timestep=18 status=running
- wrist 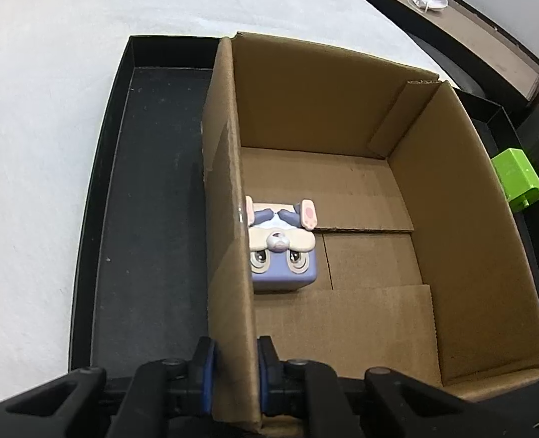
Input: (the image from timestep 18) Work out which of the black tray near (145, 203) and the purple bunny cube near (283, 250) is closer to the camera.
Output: The purple bunny cube
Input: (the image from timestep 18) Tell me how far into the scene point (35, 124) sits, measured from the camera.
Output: 9.9 inches
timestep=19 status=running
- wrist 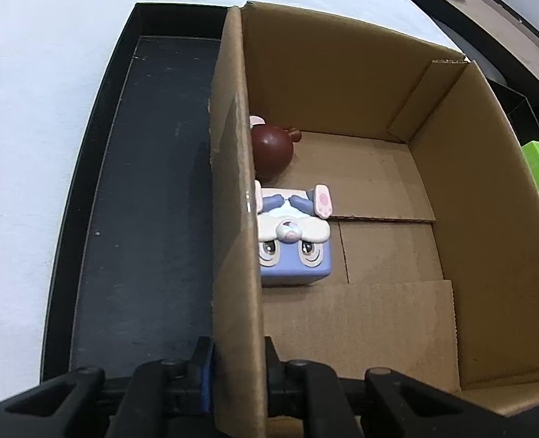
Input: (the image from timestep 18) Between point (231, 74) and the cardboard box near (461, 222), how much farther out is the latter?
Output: 1.8 inches
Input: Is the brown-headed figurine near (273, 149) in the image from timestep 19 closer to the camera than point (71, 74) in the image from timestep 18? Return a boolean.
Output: True
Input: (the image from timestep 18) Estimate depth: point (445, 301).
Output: 8.7 inches
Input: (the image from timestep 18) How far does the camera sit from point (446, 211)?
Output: 8.9 inches
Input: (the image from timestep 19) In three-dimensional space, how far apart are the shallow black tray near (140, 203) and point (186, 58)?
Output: 5.3 inches
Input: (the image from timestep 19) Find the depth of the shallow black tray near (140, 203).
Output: 8.2 inches
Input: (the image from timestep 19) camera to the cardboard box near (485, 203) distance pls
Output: 7.5 inches
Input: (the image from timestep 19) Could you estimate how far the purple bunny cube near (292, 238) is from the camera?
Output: 6.8 inches
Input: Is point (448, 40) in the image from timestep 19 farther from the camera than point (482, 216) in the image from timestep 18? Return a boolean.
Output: True
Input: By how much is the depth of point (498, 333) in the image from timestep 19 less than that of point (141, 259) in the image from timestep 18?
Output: 1.7 inches
